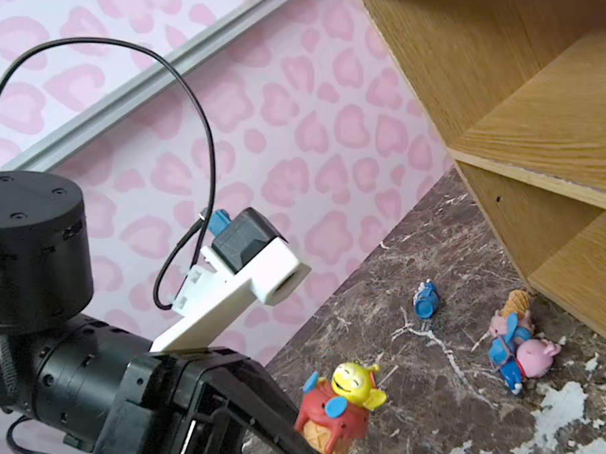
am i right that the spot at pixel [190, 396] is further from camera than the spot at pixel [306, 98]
nope
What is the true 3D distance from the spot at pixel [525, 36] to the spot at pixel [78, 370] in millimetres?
roughly 387 mm
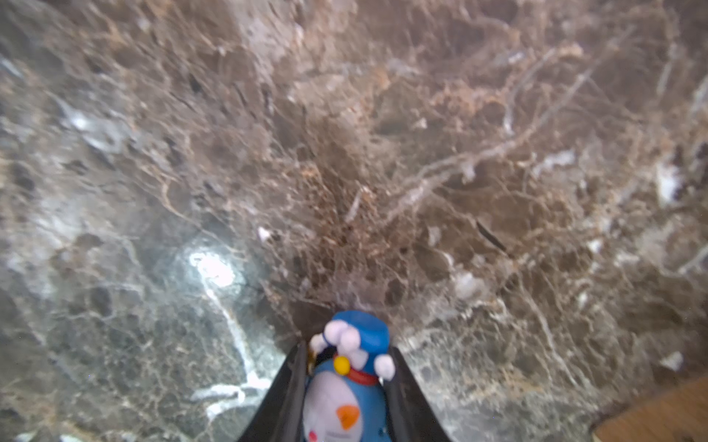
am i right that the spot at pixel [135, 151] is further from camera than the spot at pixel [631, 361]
nope
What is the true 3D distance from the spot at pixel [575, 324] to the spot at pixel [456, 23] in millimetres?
roughly 119 mm
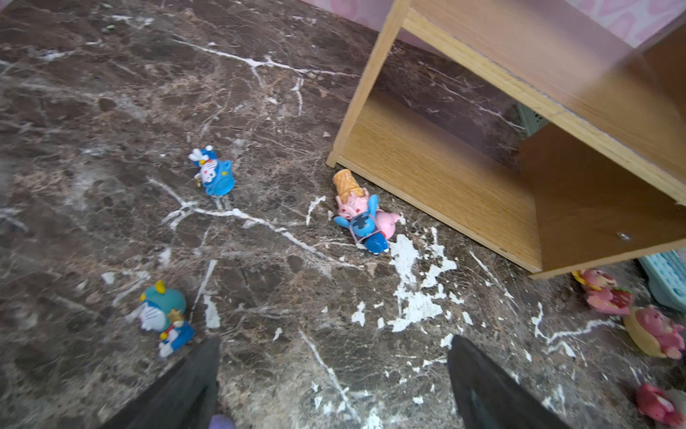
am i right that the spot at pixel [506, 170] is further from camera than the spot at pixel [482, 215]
yep
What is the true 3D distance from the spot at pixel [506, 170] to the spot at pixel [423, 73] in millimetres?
roughly 229 mm
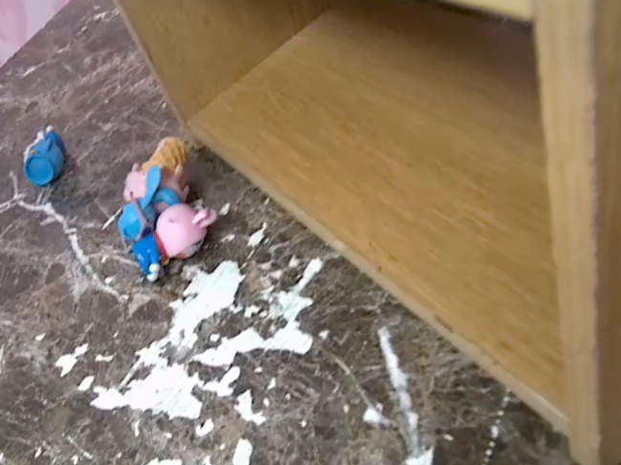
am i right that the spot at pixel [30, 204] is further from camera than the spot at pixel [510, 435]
yep
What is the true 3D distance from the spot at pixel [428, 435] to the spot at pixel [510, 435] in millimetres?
roughly 30 mm
